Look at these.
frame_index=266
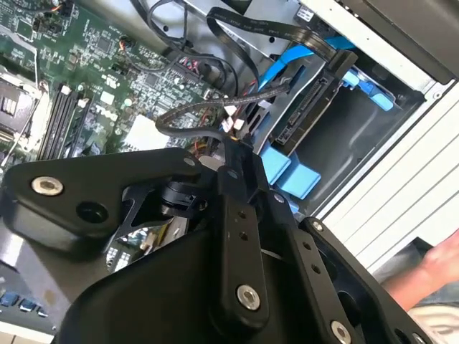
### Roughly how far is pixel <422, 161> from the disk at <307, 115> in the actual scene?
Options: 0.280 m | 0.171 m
0.280 m

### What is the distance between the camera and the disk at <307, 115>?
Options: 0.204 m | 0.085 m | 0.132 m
0.204 m

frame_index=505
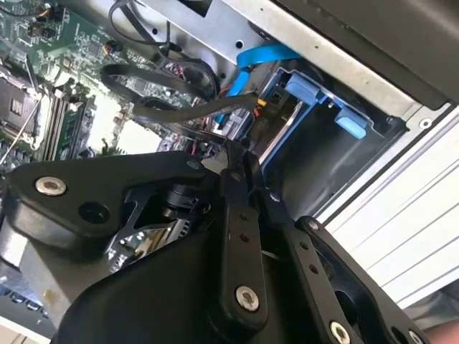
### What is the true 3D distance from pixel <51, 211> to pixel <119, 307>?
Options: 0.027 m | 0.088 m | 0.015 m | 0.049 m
0.027 m

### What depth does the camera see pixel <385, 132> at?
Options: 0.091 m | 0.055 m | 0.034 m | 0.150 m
0.150 m

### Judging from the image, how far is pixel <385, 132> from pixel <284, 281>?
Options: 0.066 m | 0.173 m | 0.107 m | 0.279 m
0.107 m

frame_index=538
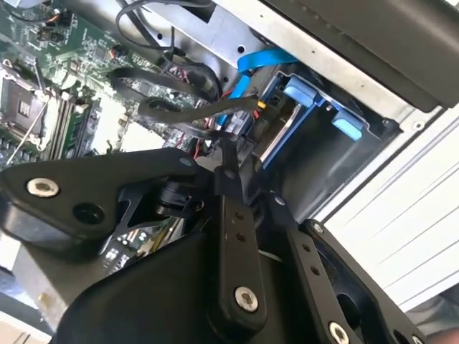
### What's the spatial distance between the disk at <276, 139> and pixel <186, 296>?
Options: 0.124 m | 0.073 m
0.124 m

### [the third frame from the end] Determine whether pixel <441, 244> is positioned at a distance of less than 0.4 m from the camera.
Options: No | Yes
No

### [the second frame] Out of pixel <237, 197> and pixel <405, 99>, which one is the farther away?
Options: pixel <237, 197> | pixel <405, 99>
pixel <405, 99>

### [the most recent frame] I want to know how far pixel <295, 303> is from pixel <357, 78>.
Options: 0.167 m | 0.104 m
0.104 m

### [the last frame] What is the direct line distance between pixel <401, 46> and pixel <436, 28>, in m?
0.015 m

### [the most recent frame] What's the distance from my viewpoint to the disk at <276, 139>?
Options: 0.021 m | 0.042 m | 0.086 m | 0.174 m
0.174 m

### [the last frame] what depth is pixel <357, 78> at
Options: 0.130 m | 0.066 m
0.130 m

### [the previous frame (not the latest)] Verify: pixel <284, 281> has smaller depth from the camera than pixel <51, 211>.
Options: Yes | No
No

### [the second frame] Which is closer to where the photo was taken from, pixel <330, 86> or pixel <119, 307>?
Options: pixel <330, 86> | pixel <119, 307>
pixel <119, 307>

